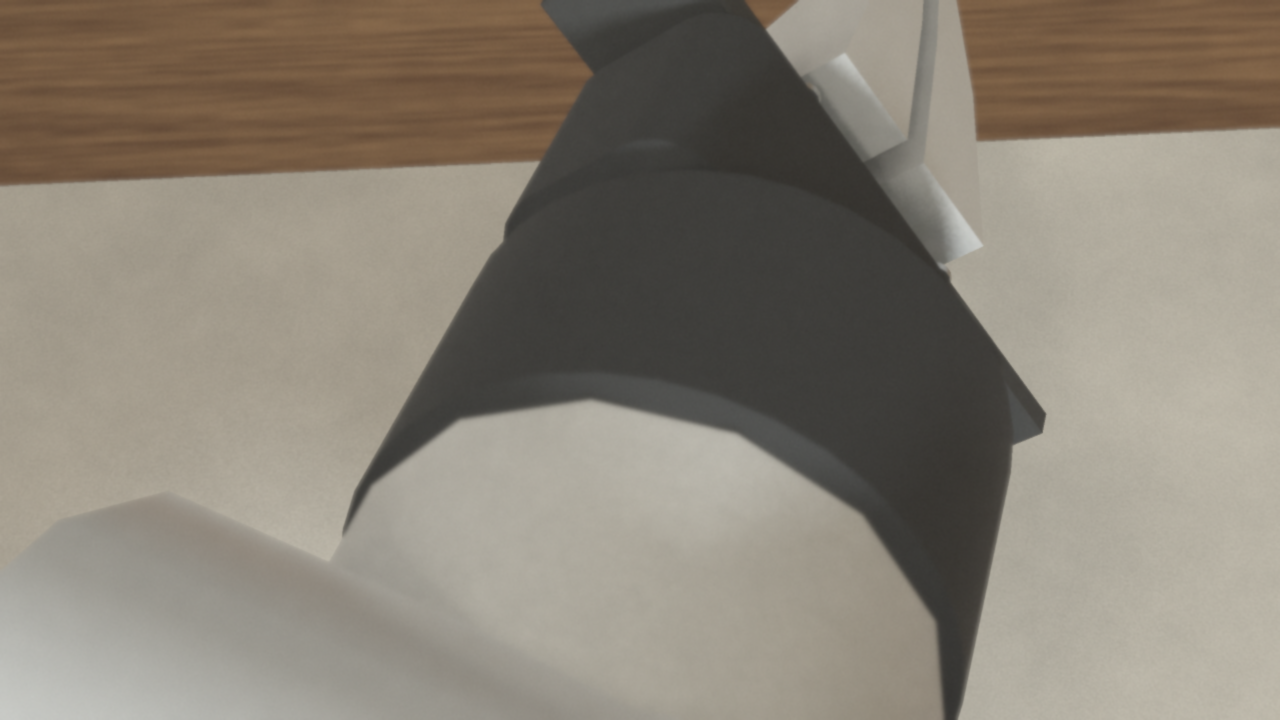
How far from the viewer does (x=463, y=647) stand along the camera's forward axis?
20.2 cm

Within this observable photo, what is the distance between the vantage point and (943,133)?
0.338 metres

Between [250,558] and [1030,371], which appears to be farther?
[1030,371]

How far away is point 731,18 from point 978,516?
84 millimetres

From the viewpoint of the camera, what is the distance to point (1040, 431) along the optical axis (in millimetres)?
339

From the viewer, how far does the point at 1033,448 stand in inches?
19.70

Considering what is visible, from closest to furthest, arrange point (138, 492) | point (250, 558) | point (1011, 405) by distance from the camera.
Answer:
point (250, 558), point (1011, 405), point (138, 492)

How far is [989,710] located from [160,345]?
20.3 centimetres

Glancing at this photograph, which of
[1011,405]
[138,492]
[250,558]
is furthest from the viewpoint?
[138,492]

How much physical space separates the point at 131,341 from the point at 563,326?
0.287 m

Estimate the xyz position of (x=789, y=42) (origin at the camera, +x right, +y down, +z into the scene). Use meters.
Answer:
(0.023, -0.049, 0.348)

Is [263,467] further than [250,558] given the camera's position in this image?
Yes

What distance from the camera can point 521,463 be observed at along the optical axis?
23.1 centimetres

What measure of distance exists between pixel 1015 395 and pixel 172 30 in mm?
1417

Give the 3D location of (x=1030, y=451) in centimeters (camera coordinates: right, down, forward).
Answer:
(8.7, 2.0, 50.0)

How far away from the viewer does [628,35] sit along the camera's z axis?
317 millimetres

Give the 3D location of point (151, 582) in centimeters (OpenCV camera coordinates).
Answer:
(-4.2, 1.9, 19.2)

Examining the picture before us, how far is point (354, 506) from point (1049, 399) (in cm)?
27.9

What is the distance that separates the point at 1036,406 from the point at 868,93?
0.057 m

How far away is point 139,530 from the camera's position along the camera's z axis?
7.94 inches

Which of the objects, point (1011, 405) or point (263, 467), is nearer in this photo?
point (1011, 405)

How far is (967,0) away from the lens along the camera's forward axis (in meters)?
1.693

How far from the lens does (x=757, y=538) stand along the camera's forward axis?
0.226 metres
